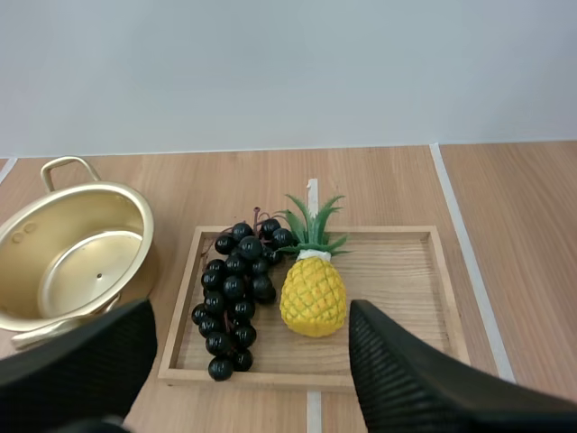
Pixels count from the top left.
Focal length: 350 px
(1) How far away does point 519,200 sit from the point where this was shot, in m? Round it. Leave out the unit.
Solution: 0.41
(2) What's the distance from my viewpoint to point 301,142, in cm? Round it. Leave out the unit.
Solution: 48
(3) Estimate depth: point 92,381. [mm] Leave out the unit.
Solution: 81
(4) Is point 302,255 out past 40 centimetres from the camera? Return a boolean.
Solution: False
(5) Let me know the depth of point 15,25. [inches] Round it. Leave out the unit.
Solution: 14
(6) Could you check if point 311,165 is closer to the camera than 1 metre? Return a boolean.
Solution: True
